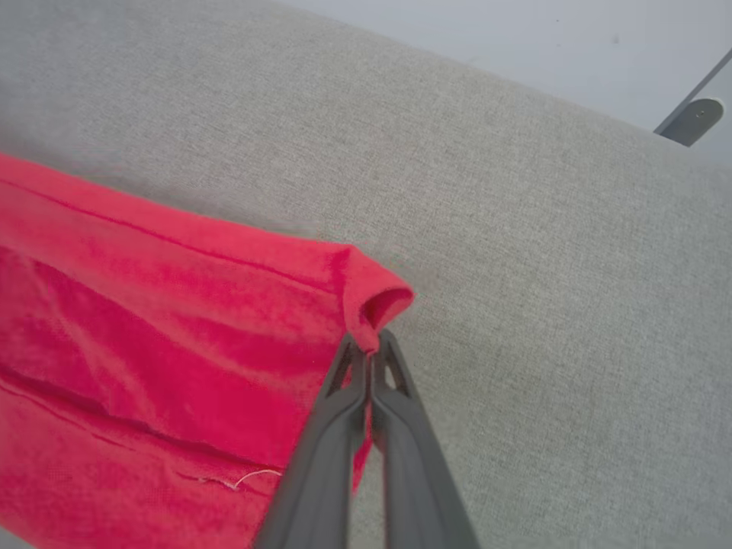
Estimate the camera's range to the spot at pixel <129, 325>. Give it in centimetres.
Around 19.6 centimetres.
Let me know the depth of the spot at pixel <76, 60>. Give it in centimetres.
It's roughly 27.7 centimetres from the lens.
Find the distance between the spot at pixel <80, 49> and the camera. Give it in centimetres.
Estimated at 28.2 centimetres.
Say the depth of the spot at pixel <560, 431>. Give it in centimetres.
Looks like 20.1 centimetres.
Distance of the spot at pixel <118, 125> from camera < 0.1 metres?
nope
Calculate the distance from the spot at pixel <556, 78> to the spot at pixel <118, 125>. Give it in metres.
About 0.471 metres, straight-line.
